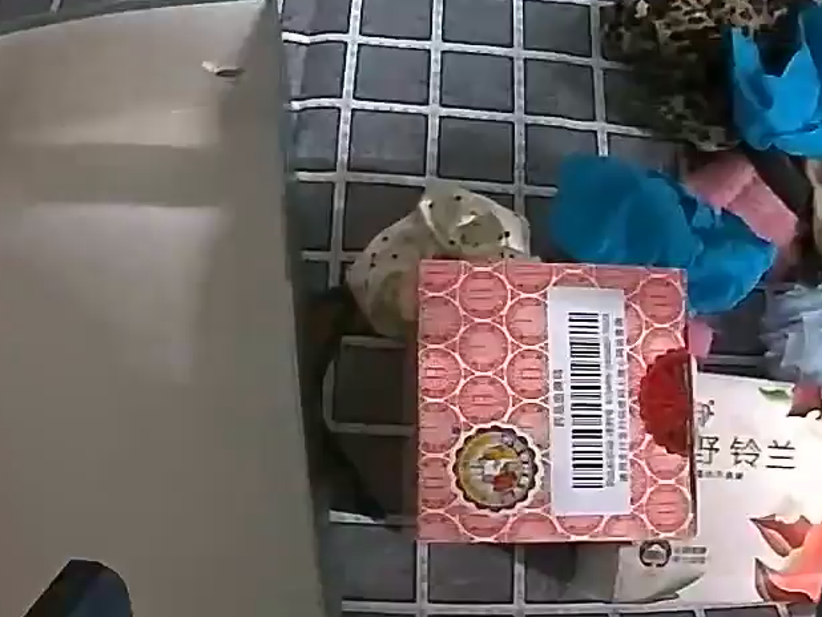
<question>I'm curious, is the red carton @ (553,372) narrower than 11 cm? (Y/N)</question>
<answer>Y</answer>
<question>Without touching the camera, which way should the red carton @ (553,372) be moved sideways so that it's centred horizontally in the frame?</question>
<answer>left</answer>
